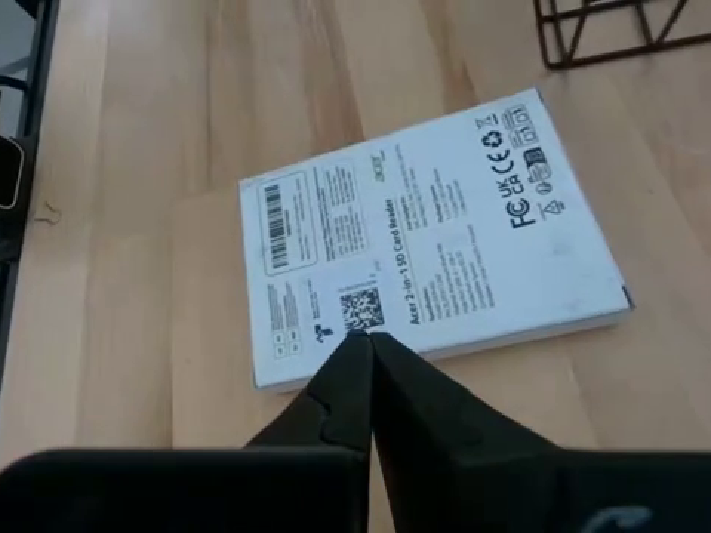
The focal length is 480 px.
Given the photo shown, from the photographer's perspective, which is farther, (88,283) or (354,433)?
(88,283)

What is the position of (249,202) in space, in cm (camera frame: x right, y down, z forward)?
(-4.2, -2.5, 18.7)

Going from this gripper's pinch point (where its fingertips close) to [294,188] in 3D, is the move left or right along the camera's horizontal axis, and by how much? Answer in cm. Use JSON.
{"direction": "left", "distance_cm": 2.7}

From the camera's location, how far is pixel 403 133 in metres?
0.180

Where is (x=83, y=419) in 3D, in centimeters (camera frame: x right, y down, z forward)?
(-11.1, 6.3, 18.7)

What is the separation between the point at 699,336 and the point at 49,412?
0.237 metres

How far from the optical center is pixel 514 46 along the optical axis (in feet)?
0.654

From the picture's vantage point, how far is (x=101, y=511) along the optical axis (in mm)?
34

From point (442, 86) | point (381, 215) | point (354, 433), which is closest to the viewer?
point (354, 433)

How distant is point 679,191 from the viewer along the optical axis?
16.1 centimetres

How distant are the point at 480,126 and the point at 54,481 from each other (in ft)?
0.545

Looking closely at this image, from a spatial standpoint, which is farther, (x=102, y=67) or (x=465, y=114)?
(x=102, y=67)

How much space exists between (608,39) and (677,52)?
0.078 feet

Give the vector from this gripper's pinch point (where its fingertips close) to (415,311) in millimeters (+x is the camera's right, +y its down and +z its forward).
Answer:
(16, -5, 43)

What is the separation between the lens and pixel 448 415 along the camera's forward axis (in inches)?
2.65

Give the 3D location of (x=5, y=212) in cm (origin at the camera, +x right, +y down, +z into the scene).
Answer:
(-17.7, -2.7, 22.8)

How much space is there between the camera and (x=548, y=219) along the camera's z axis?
15.2 cm

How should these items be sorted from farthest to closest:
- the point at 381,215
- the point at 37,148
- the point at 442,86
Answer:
1. the point at 37,148
2. the point at 442,86
3. the point at 381,215

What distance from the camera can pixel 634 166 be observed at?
6.63 inches

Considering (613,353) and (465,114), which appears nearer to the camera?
(613,353)

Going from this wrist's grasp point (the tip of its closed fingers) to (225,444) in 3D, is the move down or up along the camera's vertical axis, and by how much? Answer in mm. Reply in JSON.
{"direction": "down", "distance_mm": 45}

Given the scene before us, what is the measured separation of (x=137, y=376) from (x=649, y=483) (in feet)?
0.622

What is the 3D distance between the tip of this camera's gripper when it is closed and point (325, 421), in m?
0.046

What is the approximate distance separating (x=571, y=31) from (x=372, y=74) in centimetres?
8.0

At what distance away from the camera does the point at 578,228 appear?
14.9cm

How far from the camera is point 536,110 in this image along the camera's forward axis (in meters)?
0.167

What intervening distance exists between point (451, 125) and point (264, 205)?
7.5 cm
